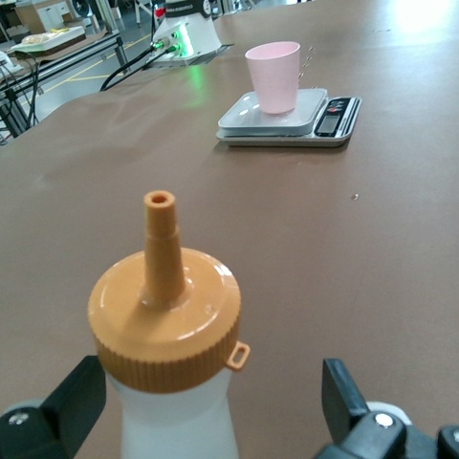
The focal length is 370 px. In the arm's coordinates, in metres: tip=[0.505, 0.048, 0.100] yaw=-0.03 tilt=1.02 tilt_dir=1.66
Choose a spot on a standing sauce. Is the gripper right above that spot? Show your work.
Standing sauce: pixel (167, 334)
Going straight down, the gripper lands at: (217, 365)
Gap right in the picture: about -0.002 m
Gap up in the picture: about -0.019 m (measured in the arm's xy plane; from this camera angle, the point appears above the landing spot)
Picture right, in the arm's axes = (cos(yaw), sin(yaw)) = (cos(-0.03), sin(-0.03)) = (1.000, -0.030)
Picture up, in the arm's axes = (-sin(yaw), cos(yaw)) = (0.030, 1.000)
Move = gap right * picture right + gap up * picture up = -0.002 * (1.000, -0.030) + (-0.019) * (0.030, 1.000) = (-0.003, -0.019) m
New position = tip + move = (0.505, 0.048) + (-0.003, -0.019) = (0.502, 0.029) m
Length of the move = sqrt((-0.003)^2 + (-0.019)^2) = 0.019 m
Lined up (within 0.02 m)? 0.019 < 0.02, so yes
